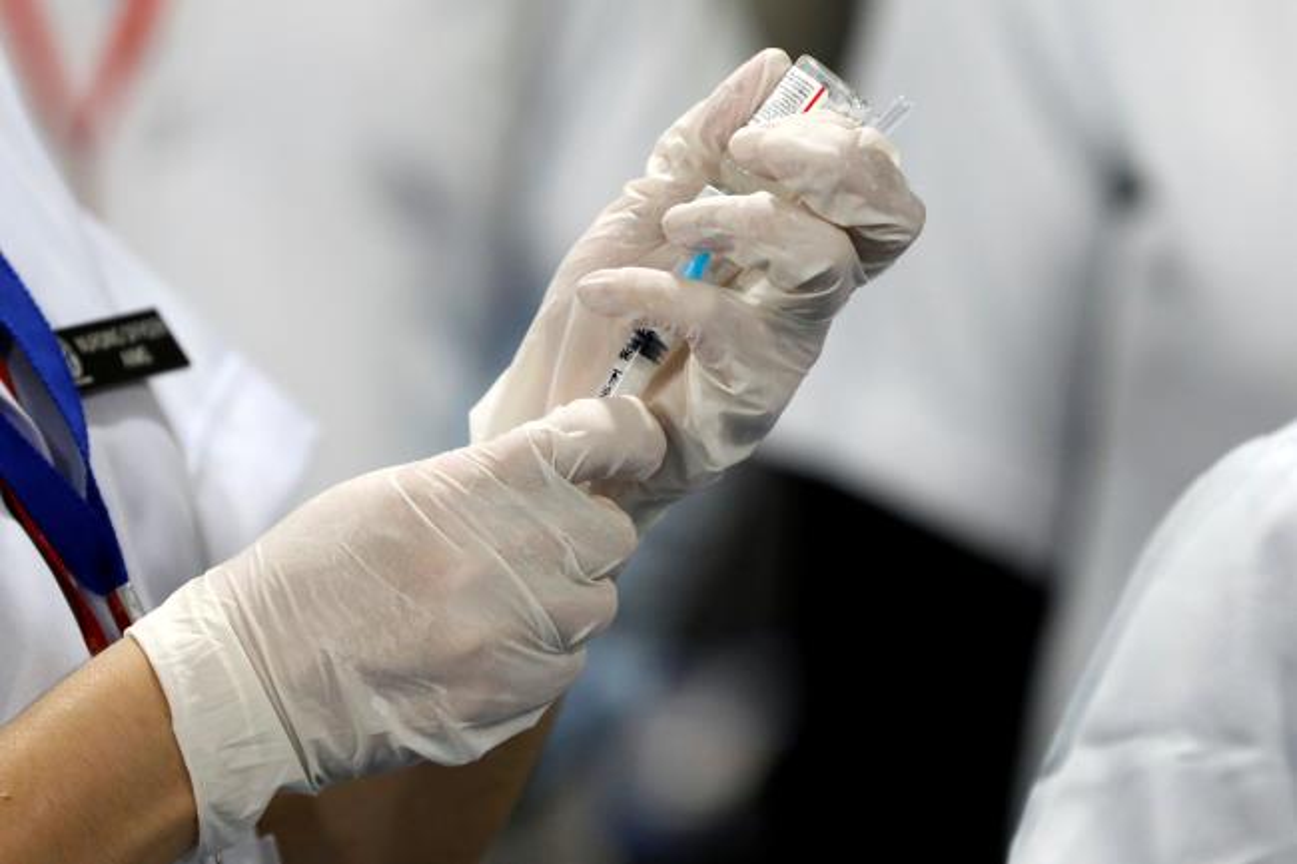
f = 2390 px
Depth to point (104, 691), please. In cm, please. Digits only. 74.1
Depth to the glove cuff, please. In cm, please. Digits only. 74.7
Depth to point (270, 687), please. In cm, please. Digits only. 75.7
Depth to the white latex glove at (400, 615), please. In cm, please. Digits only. 76.3
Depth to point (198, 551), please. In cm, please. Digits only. 90.3
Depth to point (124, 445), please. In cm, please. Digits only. 88.4
